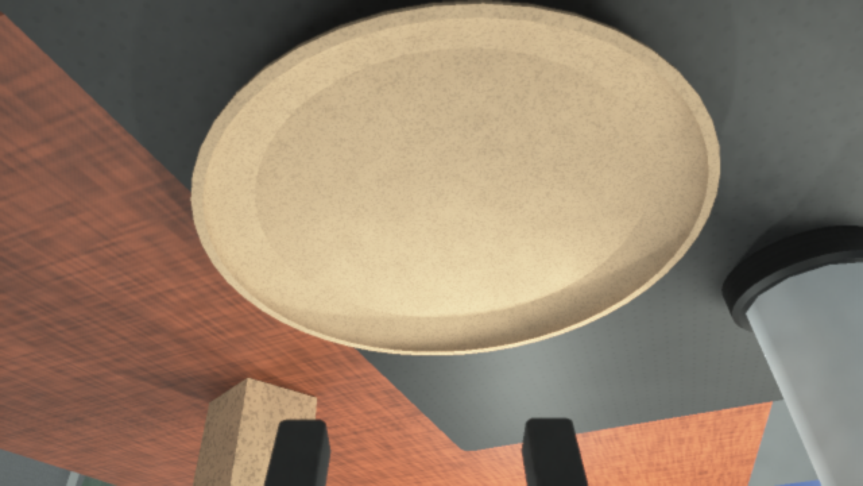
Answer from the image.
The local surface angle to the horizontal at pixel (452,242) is 0°.
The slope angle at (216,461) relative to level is 90°.
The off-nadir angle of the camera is 52°.
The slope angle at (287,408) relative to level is 90°.
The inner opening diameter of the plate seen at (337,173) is 23cm.
